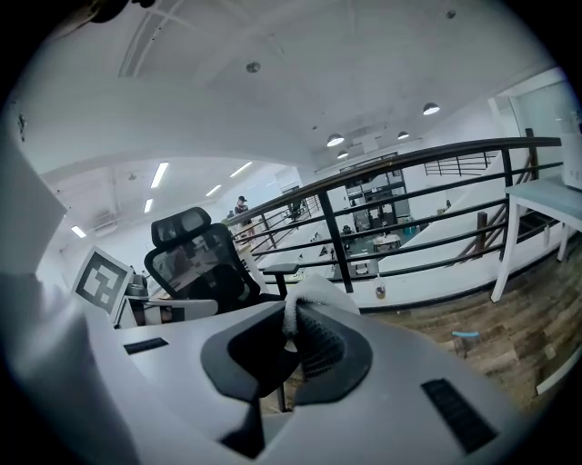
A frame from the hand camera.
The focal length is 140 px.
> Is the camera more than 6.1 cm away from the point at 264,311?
yes
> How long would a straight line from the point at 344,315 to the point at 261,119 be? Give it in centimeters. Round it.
about 355 cm
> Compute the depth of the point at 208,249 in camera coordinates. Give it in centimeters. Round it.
about 74 cm
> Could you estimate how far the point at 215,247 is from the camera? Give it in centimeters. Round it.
about 78 cm
